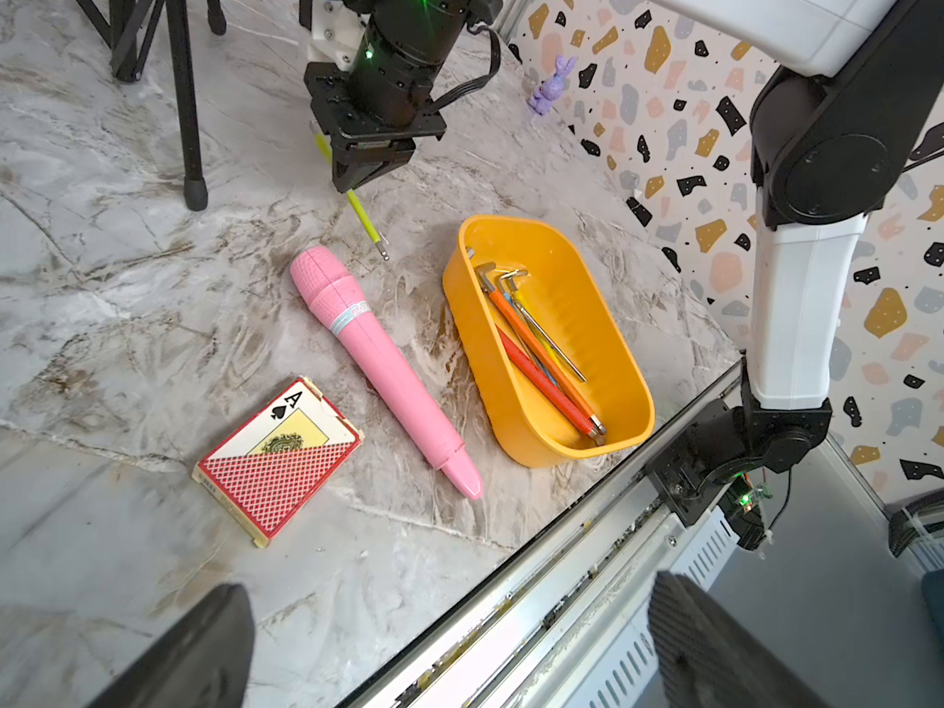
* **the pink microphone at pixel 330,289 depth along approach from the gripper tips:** 11 in
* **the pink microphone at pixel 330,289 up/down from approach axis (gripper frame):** 2 in down
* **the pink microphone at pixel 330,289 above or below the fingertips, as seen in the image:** above
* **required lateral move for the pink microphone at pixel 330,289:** left
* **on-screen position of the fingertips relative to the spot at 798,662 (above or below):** above
